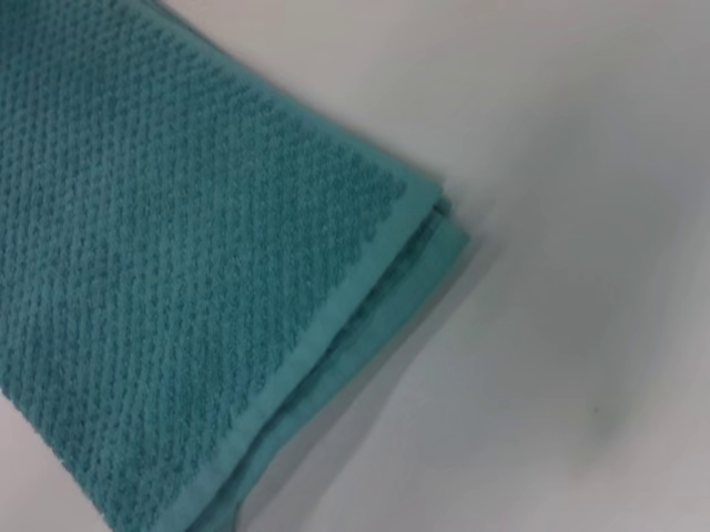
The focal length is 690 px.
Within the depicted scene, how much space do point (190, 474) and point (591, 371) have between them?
165mm

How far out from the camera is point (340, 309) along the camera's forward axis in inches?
10.75

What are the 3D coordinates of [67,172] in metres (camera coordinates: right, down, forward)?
(-0.116, -0.038, 0.299)

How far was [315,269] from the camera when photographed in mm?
276

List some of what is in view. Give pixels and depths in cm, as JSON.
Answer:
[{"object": "towel", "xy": [166, 277], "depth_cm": 28.8}]

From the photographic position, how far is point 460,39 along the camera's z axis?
0.275 meters

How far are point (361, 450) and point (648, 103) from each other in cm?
17.5

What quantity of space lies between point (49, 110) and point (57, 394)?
0.123 m

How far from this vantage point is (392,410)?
0.277 m

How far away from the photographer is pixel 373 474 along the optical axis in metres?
0.278

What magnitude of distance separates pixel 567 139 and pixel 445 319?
0.085 meters

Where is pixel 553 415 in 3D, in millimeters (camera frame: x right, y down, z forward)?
(83, 60, 268)

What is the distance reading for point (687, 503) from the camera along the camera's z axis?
10.27 inches

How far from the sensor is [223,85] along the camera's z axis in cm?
28.8

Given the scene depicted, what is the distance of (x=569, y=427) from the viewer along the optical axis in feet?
0.876
